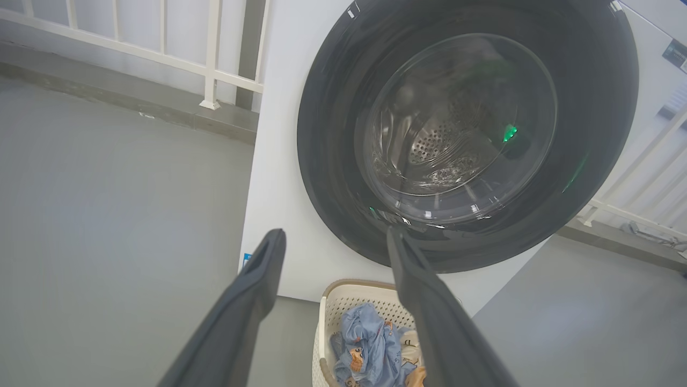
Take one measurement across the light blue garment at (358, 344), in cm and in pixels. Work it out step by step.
Physical span ≈ 13.5 cm
Endpoints: (331, 344), (400, 344)
Apparent span = 400 − 331 = 69 px
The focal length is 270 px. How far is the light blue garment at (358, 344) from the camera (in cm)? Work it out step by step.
Distance from the camera = focal length × physical span / apparent span = 270 × 13.5 / 69 = 52.8 cm
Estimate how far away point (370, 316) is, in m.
0.508
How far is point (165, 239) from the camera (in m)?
0.631
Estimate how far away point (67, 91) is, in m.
0.982
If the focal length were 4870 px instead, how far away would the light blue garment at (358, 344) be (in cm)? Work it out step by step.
Distance from the camera = focal length × physical span / apparent span = 4870 × 13.5 / 69 = 952.8 cm
